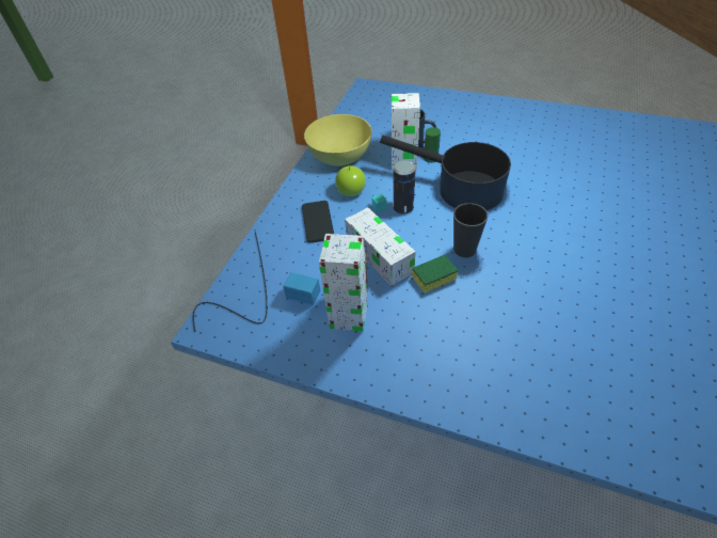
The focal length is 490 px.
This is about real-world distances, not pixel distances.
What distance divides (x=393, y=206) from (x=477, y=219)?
24.6cm

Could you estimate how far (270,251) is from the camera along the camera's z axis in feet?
3.95

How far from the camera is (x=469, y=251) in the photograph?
1140mm

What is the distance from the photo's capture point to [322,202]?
130.2 cm

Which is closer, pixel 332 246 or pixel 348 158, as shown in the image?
pixel 332 246

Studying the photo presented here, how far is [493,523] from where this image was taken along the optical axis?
139.8 centimetres

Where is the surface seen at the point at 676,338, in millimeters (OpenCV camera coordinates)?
(631, 138, 989)

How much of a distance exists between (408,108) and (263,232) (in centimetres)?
48.1

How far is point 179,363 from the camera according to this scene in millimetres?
1793

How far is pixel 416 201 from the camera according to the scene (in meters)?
1.30

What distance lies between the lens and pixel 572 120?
1.50 m

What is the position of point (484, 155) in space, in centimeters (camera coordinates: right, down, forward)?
(33.5, -30.1, 131.3)

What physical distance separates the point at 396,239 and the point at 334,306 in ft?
0.76

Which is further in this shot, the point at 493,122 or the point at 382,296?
the point at 493,122

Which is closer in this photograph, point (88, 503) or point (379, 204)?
point (379, 204)

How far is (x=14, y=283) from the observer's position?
2.10 metres

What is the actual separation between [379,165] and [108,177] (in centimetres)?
180.1
